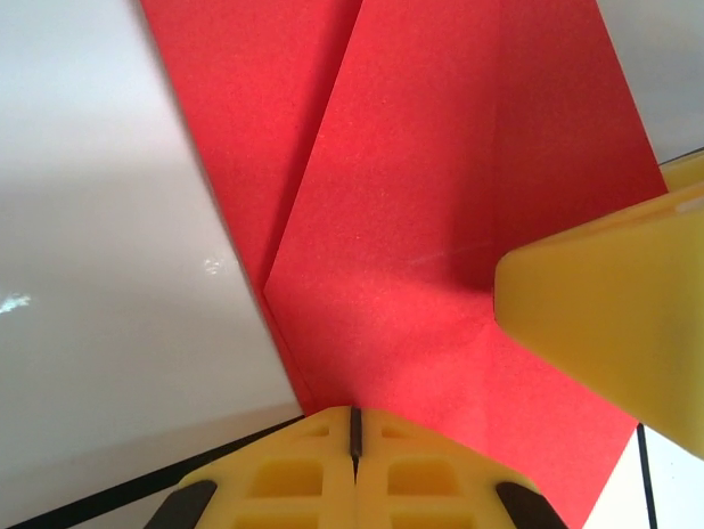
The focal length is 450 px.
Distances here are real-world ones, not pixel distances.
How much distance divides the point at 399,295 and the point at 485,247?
0.03 metres

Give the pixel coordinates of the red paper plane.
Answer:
(420,219)

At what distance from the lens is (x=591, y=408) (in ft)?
0.42

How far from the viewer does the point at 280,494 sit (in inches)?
2.88

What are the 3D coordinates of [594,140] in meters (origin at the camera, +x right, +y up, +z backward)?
(0.067, 0.034, -0.125)

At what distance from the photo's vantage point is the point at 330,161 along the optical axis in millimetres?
91

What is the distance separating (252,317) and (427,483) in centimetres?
4.4

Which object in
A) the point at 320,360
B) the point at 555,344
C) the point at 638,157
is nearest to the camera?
the point at 555,344

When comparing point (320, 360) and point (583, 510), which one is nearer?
point (320, 360)

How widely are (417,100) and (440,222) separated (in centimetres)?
2.7

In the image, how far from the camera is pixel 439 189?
10.1cm

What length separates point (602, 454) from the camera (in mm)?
131

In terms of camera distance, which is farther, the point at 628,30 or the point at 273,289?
the point at 628,30

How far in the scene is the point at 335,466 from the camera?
6.8 cm

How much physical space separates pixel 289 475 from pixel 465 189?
70mm

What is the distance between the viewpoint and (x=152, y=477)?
0.08 metres

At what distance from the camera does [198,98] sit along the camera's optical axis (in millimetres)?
81

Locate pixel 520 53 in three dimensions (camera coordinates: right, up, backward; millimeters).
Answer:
(41, 52, -110)
